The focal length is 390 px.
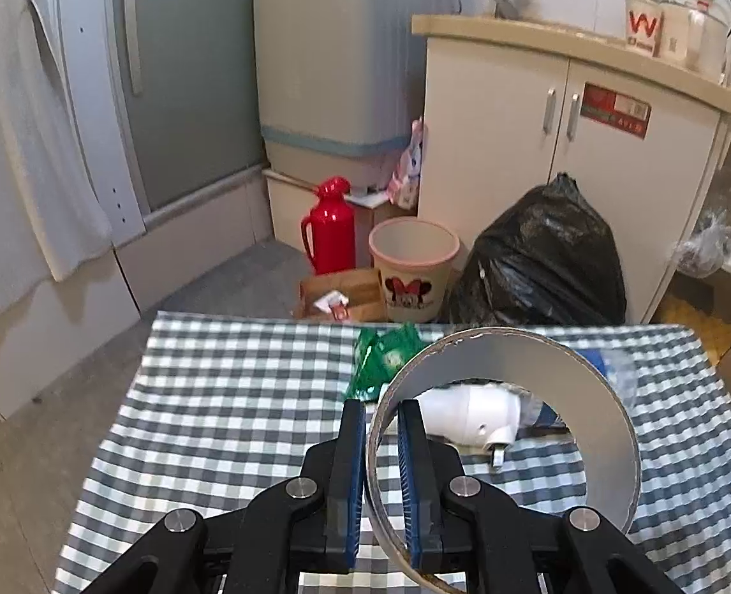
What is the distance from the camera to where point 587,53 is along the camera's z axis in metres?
0.57

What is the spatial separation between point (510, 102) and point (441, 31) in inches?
9.20

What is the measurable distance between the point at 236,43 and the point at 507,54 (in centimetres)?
80.2

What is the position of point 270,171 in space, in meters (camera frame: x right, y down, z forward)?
(-0.327, -0.430, 1.273)

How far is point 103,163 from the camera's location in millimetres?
845

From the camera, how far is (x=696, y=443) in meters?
0.23

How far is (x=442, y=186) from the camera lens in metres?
0.99

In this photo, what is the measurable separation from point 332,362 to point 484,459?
0.14 metres

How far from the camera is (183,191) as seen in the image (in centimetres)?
111.8

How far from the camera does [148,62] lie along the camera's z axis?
819 millimetres

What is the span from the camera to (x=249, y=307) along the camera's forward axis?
116.2cm

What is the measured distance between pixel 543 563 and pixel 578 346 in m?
0.31

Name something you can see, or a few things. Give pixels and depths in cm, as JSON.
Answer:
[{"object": "checked tablecloth", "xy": [240, 404], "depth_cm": 28.6}, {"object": "grey tape roll", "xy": [584, 418], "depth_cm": 11.9}]

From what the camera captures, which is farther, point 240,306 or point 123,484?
point 240,306

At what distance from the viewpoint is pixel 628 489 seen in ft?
0.31

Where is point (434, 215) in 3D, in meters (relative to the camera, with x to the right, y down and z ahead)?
(0.191, -0.225, 1.066)

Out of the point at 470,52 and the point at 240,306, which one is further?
the point at 240,306

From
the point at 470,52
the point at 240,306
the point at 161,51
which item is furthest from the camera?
the point at 240,306
